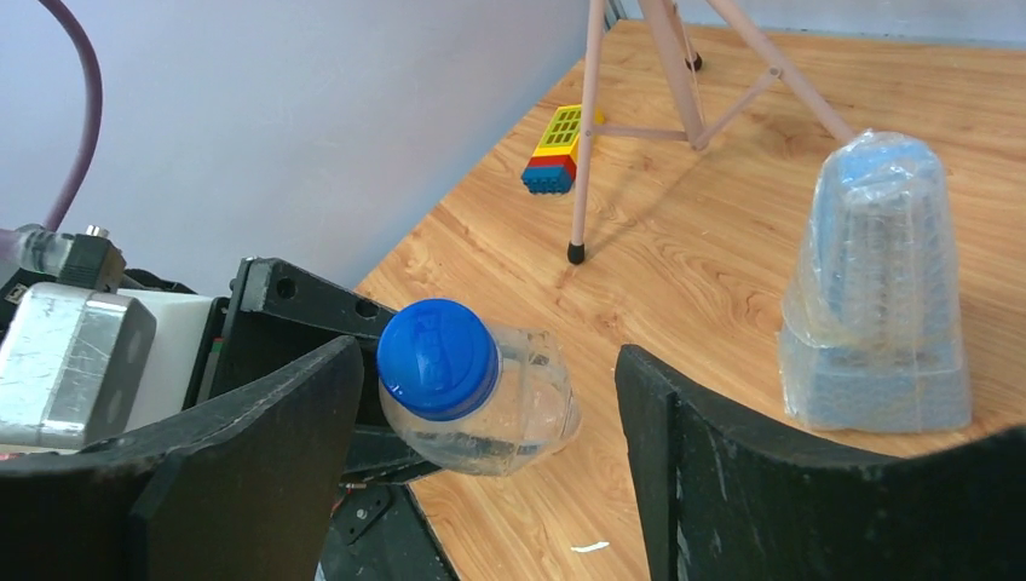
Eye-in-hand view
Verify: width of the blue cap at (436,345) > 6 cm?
nope
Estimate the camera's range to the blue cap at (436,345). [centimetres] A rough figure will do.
The estimated depth of the blue cap at (436,345) from the camera is 13 cm.
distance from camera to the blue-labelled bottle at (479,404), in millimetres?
The range from the camera to the blue-labelled bottle at (479,404) is 134 mm.
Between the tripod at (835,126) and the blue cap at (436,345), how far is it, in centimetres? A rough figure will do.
The segment joining the blue cap at (436,345) and the tripod at (835,126) has a length of 46 cm.
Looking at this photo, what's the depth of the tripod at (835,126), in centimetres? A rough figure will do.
Seen from the camera, the tripod at (835,126) lies at a depth of 44 cm.
